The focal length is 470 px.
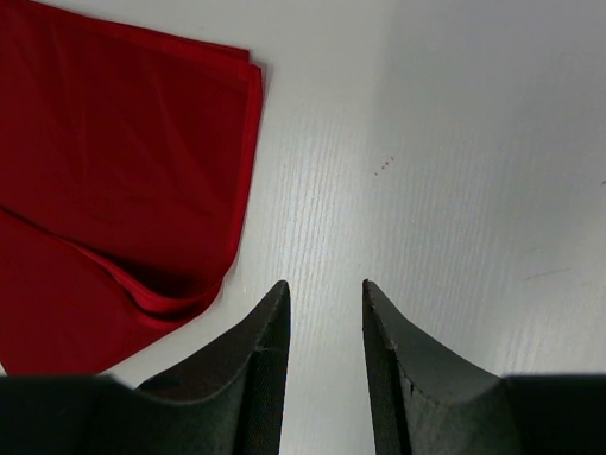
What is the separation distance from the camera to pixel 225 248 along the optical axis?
0.969 ft

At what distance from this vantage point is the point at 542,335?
0.229 m

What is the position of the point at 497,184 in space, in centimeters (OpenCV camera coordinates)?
(9.6, -2.1, 22.3)

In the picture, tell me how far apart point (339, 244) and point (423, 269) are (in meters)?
0.049

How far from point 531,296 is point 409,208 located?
0.249 feet

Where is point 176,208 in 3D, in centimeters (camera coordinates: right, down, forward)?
(-8.1, -1.2, 30.4)

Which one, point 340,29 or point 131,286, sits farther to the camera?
point 131,286

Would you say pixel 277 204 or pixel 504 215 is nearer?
pixel 504 215

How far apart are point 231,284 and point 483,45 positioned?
0.654 feet

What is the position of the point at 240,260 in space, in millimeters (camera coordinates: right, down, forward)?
(-39, 21, 294)

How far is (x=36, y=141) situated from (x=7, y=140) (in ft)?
0.097

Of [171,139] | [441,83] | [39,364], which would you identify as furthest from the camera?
[39,364]

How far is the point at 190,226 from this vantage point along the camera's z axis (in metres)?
0.302

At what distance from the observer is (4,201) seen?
369mm

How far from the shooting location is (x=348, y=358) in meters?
0.277

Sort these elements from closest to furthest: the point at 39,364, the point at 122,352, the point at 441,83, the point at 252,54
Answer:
the point at 441,83
the point at 252,54
the point at 122,352
the point at 39,364

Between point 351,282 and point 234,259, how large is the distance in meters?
0.077

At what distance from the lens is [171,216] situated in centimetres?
30.7

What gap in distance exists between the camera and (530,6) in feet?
0.664

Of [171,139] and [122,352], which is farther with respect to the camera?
[122,352]

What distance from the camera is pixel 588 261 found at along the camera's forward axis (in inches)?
8.40

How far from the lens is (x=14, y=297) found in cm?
38.5

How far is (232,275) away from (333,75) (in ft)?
0.451
